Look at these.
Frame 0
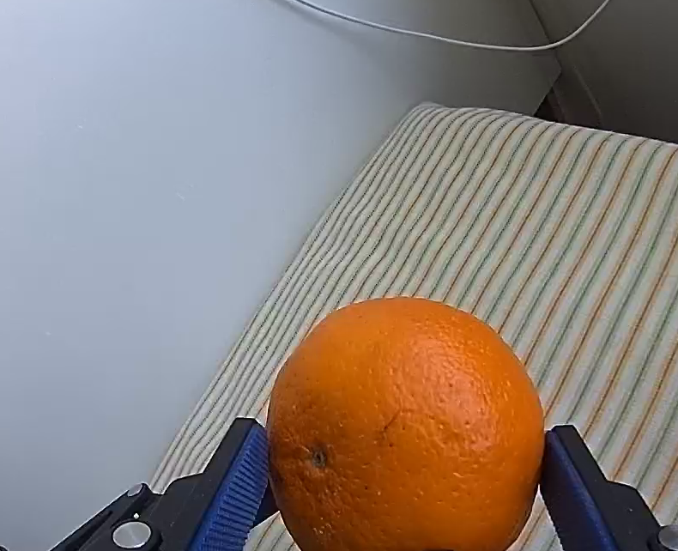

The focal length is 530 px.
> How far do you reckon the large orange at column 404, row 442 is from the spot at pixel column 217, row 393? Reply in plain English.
Around 0.239m, point to point.
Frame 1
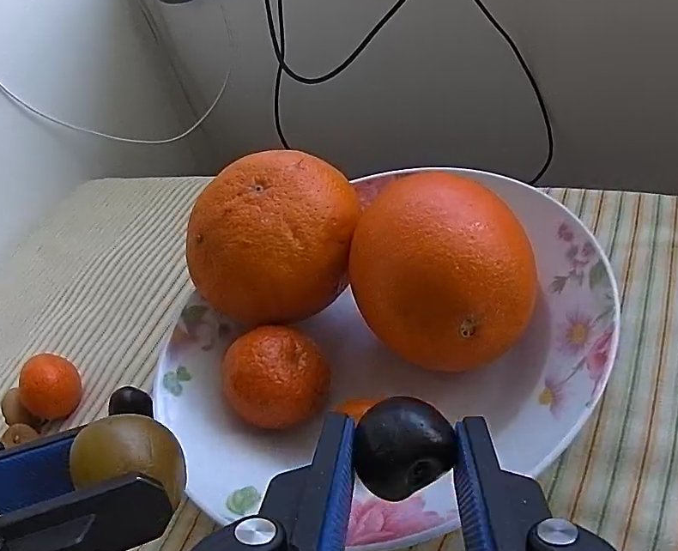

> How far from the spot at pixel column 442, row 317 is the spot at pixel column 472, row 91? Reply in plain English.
Best guess: 0.340m.
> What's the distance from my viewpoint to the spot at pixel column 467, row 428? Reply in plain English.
Around 0.110m.
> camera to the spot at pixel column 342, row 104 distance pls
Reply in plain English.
Looks like 0.511m.
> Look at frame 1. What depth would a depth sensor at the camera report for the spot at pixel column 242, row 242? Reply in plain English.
Somewhere near 0.189m.
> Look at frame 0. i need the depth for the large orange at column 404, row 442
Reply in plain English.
Its depth is about 0.091m.
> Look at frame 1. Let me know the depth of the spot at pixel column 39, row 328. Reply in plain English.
About 0.334m from the camera.
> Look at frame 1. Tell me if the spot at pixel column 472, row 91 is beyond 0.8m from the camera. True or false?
false
